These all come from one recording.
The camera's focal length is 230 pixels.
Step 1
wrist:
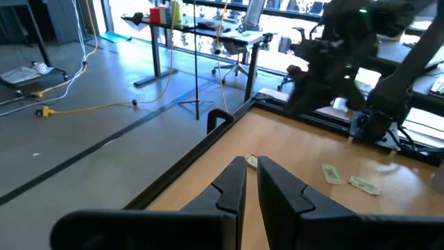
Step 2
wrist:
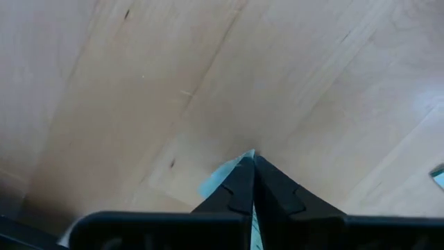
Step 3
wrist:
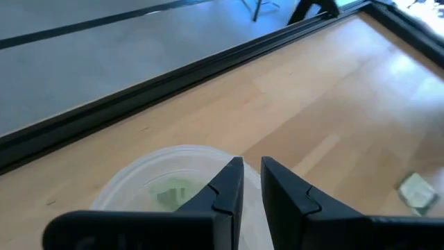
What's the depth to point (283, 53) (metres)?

That's 0.35 m.

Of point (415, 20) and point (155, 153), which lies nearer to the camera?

Point (155, 153) sits closer.

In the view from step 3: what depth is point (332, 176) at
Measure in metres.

That's 0.26 m.

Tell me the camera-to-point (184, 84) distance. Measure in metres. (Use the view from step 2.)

Maybe 0.09 m.

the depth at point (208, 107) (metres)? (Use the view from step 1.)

Approximately 2.57 m.

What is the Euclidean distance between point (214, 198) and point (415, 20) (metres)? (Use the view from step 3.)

approx 0.67 m

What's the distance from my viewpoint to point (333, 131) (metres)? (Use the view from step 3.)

It's roughly 0.29 m from the lens.

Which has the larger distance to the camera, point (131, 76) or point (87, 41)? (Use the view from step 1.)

Point (87, 41) is deeper.

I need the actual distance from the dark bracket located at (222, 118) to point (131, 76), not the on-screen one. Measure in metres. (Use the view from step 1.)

Estimated: 2.84 m.

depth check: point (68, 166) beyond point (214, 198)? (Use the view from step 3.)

Yes.

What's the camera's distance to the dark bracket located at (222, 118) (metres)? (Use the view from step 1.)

It's about 0.68 m away.

